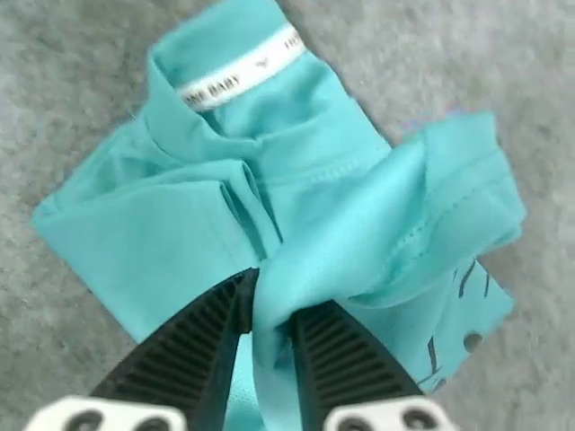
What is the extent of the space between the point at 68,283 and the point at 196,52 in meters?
0.115

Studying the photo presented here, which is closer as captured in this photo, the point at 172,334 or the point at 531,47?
the point at 172,334

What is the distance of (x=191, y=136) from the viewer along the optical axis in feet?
0.519

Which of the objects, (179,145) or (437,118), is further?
(437,118)

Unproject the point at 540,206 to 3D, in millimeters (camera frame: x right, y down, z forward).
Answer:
(115, -5, 192)

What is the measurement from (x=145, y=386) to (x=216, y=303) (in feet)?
0.108

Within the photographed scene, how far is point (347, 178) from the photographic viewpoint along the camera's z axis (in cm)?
16.7

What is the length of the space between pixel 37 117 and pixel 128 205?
0.187ft

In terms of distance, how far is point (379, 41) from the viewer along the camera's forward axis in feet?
0.568

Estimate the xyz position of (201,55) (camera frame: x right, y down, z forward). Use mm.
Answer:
(-38, -64, 162)

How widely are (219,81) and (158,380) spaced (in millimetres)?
121

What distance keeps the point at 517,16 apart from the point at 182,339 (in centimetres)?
18.7

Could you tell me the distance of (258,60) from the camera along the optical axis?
0.541ft

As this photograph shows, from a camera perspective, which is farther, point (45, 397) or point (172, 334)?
point (45, 397)

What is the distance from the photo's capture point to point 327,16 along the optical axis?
0.557 ft

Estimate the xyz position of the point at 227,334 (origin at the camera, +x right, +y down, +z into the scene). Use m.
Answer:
(-0.017, 0.030, 0.102)

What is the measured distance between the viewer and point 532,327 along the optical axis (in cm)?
20.3

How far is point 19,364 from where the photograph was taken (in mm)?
186

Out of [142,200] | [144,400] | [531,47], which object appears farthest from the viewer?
[531,47]

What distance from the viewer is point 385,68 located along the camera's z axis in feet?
0.576

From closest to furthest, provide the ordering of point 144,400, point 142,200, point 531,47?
point 144,400 → point 142,200 → point 531,47

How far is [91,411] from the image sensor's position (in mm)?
71

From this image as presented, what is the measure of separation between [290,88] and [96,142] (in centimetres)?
8.5
